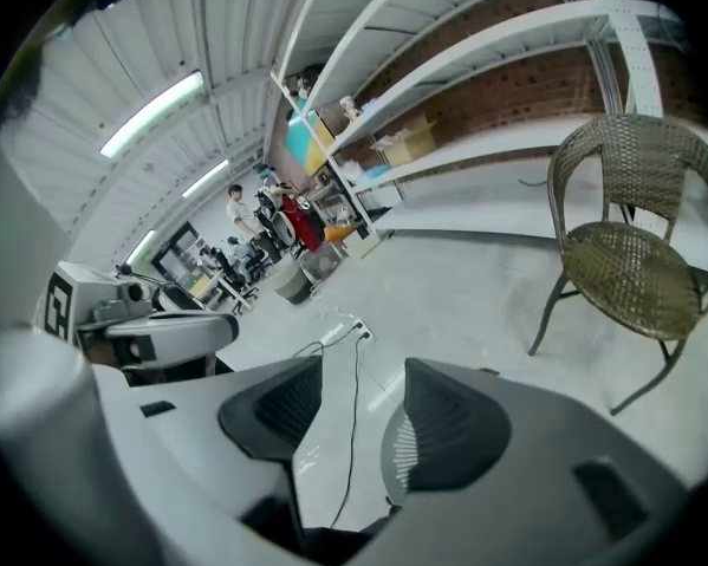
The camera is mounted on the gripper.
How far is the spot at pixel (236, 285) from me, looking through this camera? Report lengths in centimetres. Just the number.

286.6

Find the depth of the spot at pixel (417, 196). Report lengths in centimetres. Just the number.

172.8

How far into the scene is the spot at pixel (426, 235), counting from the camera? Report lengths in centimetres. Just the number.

144.6

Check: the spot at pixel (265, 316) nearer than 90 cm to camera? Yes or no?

no

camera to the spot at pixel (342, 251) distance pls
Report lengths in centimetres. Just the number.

202.1

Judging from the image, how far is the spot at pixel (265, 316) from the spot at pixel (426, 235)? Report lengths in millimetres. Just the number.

2052

